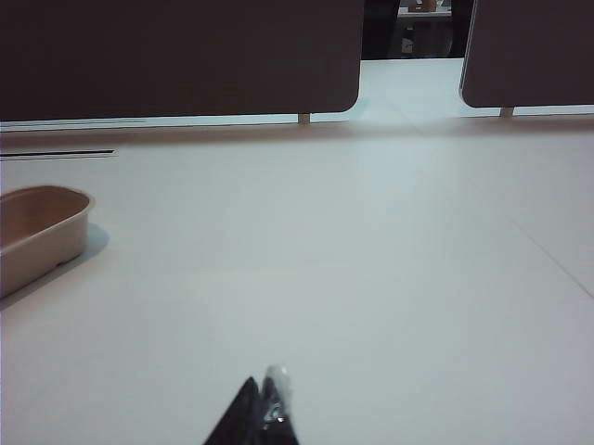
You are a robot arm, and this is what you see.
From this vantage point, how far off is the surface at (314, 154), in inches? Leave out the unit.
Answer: 26.4
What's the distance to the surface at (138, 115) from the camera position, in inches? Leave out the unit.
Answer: 30.3
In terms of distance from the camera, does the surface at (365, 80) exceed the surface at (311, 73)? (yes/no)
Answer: yes
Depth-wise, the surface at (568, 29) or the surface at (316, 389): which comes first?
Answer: surface at (316, 389)
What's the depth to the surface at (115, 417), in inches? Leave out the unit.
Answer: 10.3
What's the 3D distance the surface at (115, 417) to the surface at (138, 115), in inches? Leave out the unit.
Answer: 24.6
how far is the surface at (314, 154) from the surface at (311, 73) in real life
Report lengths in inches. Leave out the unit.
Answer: 7.1
